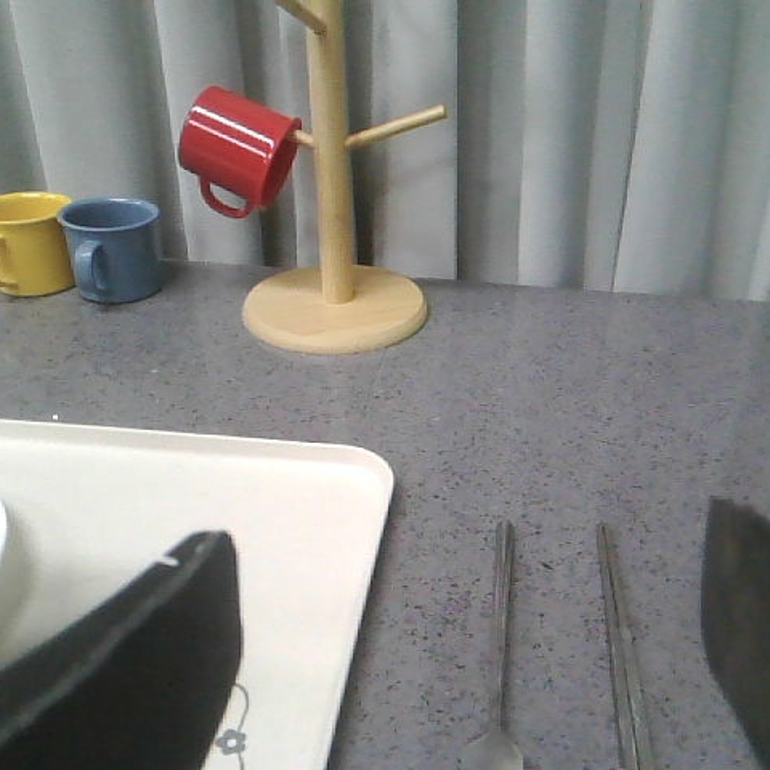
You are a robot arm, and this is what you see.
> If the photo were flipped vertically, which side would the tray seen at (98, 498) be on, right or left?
Left.
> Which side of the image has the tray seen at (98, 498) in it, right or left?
Left.
